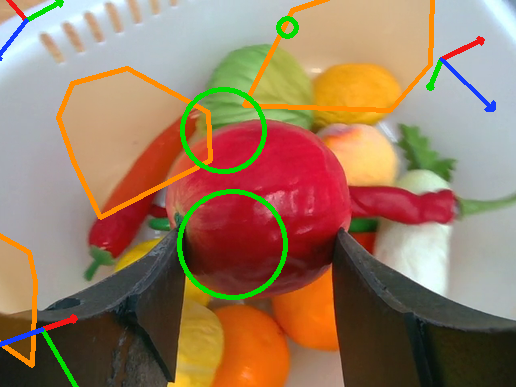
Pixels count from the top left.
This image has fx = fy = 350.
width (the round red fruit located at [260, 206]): 0.065 m
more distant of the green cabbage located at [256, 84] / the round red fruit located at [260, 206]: the green cabbage
